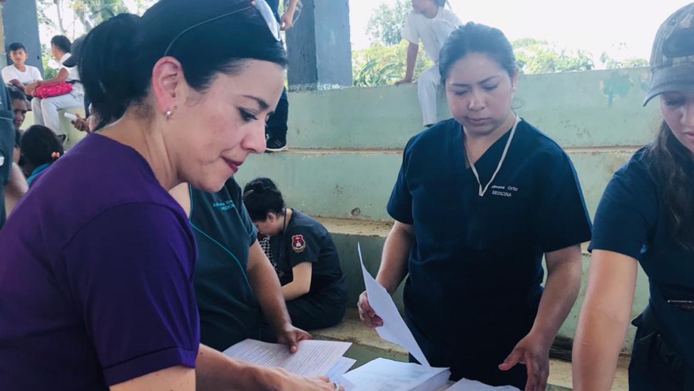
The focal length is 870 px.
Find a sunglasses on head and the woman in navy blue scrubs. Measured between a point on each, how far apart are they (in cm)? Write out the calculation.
Sunglasses on head: pixel (241, 9), depth ≈ 112.1 cm
Woman in navy blue scrubs: pixel (484, 226), depth ≈ 188.7 cm
Gap across the image ≈ 45.1 cm
Depth gap = 188.7 − 112.1 = 76.6 cm
Distance = √(gap across the image² + depth gap²) = √(45.1² + 76.6²) = 88.9 cm
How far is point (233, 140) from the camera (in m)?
1.134
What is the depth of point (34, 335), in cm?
102.8
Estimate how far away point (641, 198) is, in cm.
147.8
